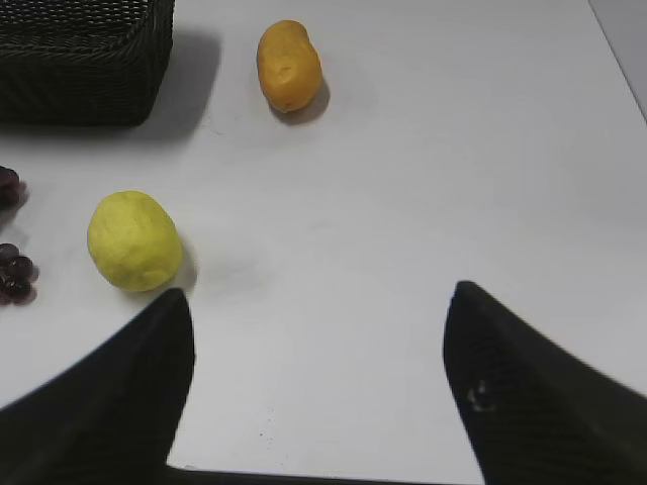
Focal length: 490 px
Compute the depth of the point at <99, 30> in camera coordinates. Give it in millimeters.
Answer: 504
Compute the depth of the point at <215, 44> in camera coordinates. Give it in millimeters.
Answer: 511
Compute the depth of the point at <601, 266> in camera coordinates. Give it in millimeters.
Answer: 350
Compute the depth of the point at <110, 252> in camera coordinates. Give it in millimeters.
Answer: 315
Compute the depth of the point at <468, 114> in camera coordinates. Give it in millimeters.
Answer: 442
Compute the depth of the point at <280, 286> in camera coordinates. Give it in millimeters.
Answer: 352
